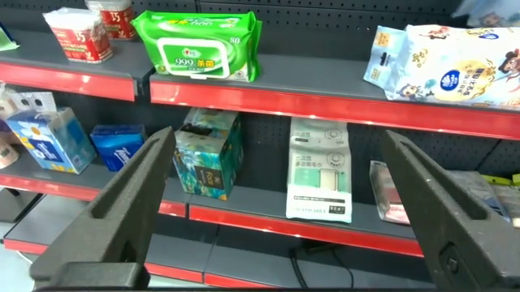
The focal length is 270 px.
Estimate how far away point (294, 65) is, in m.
0.538
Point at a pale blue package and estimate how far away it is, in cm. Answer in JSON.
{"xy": [49, 133], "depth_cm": 87.8}
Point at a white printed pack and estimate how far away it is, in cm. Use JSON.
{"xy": [318, 179], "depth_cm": 75.4}
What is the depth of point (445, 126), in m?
0.433
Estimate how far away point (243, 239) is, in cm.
109.9
